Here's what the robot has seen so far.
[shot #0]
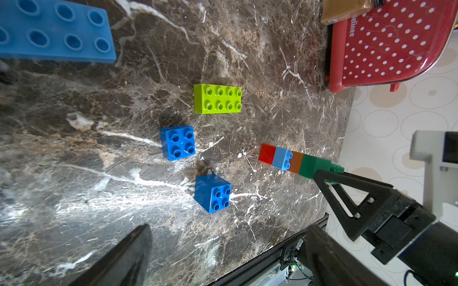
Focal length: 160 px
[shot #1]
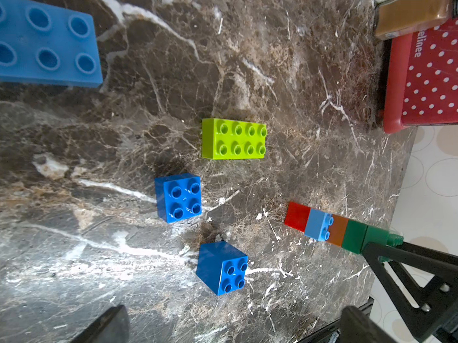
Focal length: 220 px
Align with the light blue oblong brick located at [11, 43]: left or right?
left
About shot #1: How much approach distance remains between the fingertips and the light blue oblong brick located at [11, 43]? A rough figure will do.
57 mm
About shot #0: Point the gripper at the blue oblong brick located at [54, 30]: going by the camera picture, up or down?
up
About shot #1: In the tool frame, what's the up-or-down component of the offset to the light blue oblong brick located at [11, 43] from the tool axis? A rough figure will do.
101 mm up
